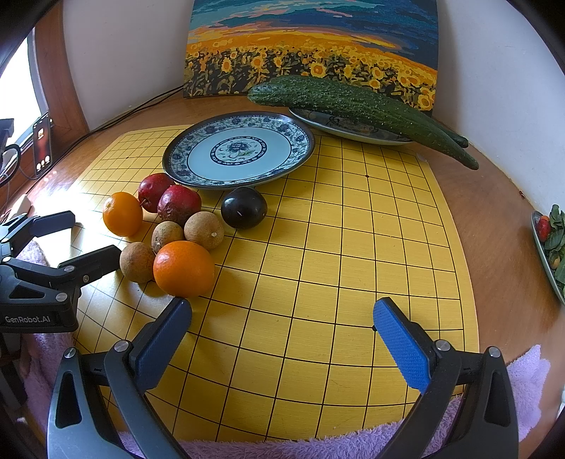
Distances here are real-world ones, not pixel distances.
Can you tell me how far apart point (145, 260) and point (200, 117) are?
0.274 m

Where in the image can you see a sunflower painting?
(311, 46)

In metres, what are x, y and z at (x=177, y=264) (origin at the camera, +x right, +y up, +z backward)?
(-0.053, -0.014, -0.099)

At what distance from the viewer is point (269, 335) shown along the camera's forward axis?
10.6 cm

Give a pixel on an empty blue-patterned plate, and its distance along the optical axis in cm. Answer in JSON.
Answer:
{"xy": [238, 150], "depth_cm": 20.0}

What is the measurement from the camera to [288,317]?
0.112 m

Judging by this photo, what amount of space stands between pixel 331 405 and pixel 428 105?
0.443m

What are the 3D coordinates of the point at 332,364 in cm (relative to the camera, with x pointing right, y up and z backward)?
(2.5, -6.6, -9.6)

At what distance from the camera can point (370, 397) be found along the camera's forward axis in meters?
0.083

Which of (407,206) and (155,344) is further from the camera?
(407,206)

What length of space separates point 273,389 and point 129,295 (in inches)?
4.22

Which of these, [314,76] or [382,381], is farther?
[314,76]

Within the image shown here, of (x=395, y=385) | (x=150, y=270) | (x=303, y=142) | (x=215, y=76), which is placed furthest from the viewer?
(x=215, y=76)

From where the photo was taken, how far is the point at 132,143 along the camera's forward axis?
0.782 ft

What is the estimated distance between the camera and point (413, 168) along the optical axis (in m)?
0.200

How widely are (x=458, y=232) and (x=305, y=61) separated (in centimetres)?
35.3

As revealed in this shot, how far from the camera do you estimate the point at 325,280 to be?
4.93 inches

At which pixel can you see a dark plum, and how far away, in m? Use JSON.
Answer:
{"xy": [244, 207], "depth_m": 0.130}

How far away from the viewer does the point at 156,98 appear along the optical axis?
15.27 inches

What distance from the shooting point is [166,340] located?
74 mm
